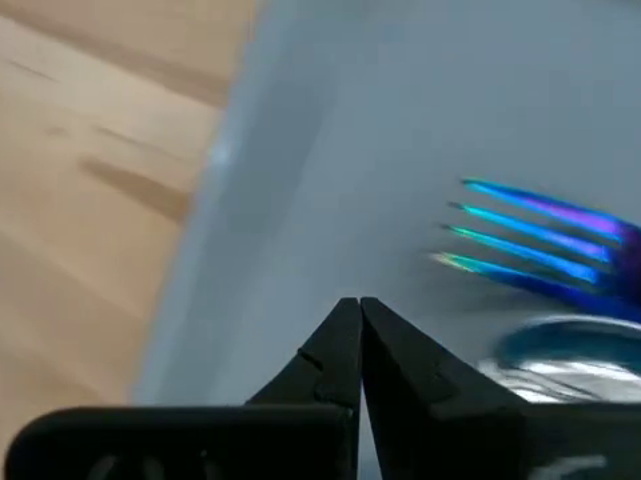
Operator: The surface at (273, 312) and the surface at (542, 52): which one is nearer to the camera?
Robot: surface at (542, 52)
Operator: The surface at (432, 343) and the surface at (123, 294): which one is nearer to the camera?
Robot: surface at (432, 343)
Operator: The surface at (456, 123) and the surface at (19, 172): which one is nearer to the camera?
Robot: surface at (456, 123)
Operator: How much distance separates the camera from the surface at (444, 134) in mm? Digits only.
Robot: 122
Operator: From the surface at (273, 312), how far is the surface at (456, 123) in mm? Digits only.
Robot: 84
